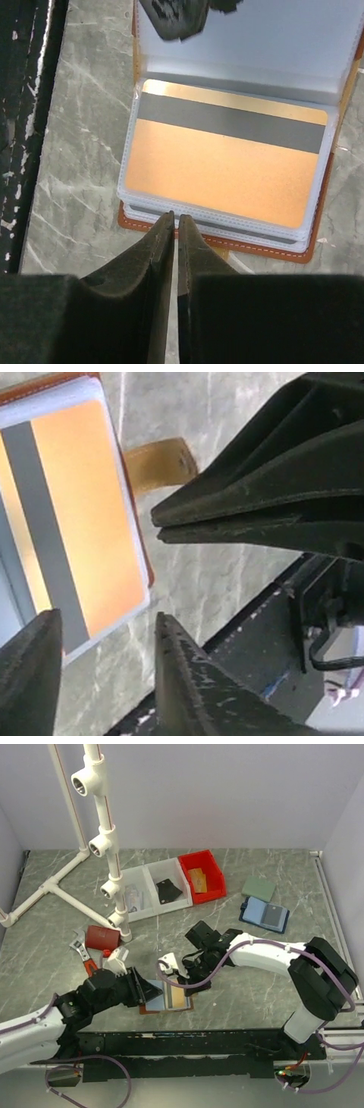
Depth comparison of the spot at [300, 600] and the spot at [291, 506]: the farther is the spot at [300, 600].
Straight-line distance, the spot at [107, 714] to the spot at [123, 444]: twelve centimetres.
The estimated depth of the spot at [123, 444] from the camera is twenty-five centimetres.
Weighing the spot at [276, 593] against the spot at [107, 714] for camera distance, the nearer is the spot at [107, 714].
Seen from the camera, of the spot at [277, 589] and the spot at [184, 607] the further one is the spot at [277, 589].
